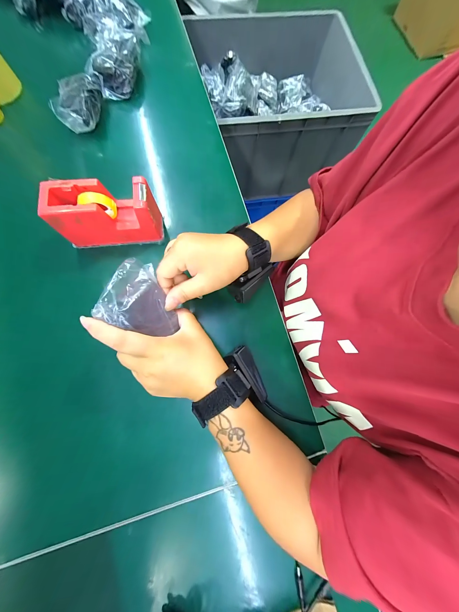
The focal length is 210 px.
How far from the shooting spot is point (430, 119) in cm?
15.3

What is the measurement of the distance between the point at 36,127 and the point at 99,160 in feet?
0.405

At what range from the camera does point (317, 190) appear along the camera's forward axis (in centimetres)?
27.6

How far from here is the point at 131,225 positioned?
0.964ft

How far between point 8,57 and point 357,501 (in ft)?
3.192

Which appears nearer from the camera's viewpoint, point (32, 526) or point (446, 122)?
point (446, 122)

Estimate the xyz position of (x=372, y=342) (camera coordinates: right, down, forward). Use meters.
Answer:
(0.128, 0.033, 0.187)

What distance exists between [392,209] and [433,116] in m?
0.063

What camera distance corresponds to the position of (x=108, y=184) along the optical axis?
0.490 m

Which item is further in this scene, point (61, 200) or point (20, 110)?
point (20, 110)

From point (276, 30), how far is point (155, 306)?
3.287 ft

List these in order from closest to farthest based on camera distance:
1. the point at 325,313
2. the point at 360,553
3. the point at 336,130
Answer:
the point at 360,553 < the point at 325,313 < the point at 336,130

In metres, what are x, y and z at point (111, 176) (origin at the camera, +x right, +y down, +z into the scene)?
(-0.269, -0.296, 0.479)

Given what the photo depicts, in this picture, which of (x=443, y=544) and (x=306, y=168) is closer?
(x=443, y=544)

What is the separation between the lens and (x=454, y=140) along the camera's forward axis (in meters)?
0.138

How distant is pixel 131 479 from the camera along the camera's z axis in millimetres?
328

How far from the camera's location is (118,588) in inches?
9.72

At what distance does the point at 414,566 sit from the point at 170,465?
34.3 cm

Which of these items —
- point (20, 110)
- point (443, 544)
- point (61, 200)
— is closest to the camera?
point (443, 544)

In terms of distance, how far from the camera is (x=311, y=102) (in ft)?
2.278

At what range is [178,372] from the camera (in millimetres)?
203

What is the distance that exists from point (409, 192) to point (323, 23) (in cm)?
95.1

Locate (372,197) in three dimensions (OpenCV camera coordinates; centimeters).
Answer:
(12.6, -9.6, 18.5)
